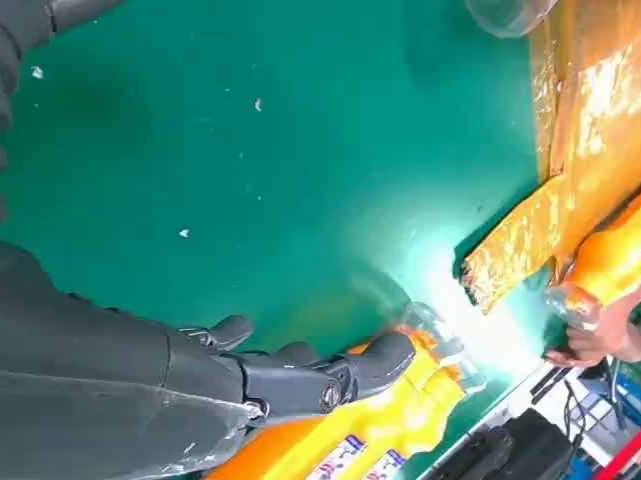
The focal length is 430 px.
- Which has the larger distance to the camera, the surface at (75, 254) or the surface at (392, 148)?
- I'd go with the surface at (392, 148).
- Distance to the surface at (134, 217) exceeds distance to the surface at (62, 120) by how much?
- Close to 40 millimeters.
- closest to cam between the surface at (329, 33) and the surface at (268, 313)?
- Looks like the surface at (329, 33).
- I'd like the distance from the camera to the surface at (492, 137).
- Close to 342 millimeters.
